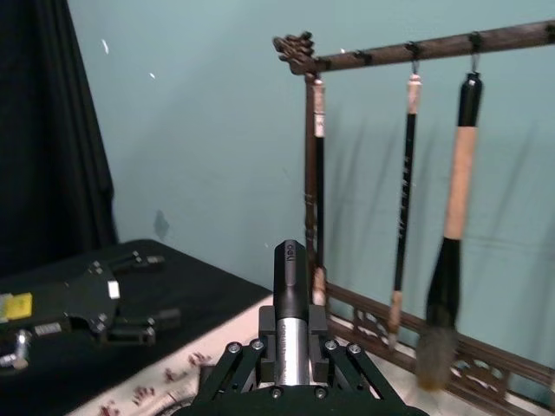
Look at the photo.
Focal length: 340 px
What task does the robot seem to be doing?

It seems to be handling a brush or pen-like object near a wooden rack of hanging brushes.

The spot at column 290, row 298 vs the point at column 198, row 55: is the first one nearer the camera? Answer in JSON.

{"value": true}

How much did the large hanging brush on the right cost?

I can't tell the brush's price from the photo.

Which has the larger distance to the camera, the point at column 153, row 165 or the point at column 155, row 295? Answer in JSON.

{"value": "point at column 153, row 165"}

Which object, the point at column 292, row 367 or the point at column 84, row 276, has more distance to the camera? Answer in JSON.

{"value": "point at column 84, row 276"}

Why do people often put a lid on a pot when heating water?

A lid keeps heat and steam in, so the water boils faster.

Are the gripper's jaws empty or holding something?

Holding something

